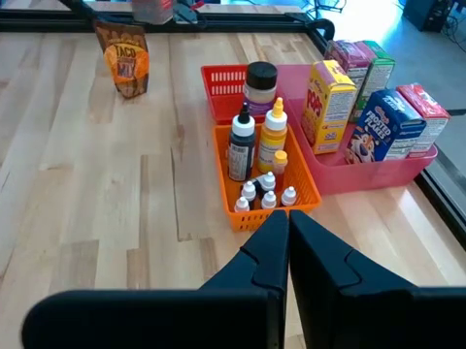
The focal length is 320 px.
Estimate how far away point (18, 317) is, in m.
0.30
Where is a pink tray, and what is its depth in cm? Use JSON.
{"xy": [340, 177], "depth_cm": 42.2}
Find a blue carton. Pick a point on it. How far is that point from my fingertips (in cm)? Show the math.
Where the fingertips would meet: pixel (294, 227), depth ≈ 10.9 cm
Blue carton: pixel (389, 127), depth ≈ 39.4 cm
Ahead = object depth - fingertip depth = 39.4 - 10.9 = 28.5 cm
Right of the fingertips ≈ 14.8 cm
Down from the fingertips ≈ -7.6 cm
Distance = √(ahead² + right² + down²) = √(28.5² + 14.8² + (-7.6)²) = 33.0 cm
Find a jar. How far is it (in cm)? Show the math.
Pixel: (260, 82)
Edge pixels: (257, 114), (262, 62)
Size in the image = √((262 - 257)² + (114 - 62)²) = 52 px
Physical size ≈ 7.4 cm
Depth = focal length · physical size / size in the image = 320 · 7.4 / 52 = 45.5 cm
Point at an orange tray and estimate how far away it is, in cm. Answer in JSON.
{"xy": [245, 221], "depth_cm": 37.1}
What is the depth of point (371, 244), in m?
0.40
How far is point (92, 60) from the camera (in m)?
0.62
